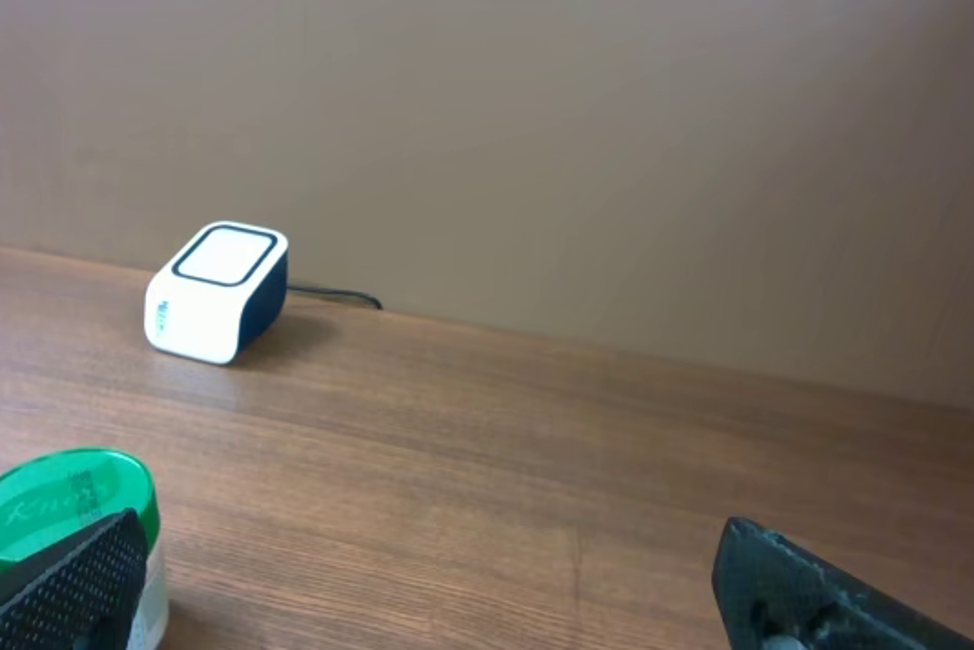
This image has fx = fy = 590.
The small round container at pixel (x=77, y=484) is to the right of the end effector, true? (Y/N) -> N.
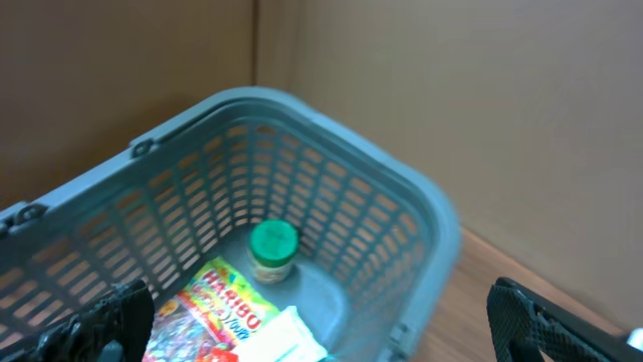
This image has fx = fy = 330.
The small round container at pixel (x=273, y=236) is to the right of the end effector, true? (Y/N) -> N.
